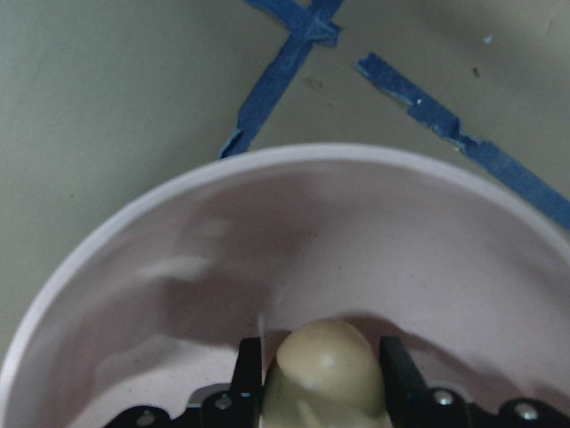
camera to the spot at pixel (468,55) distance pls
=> approx. 151 mm
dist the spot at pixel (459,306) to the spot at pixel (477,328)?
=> approx. 12 mm
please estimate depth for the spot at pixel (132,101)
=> approx. 146 mm
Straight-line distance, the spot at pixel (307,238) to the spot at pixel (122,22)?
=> approx. 99 mm
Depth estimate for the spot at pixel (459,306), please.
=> approx. 158 mm
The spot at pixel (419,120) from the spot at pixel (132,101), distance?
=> approx. 104 mm
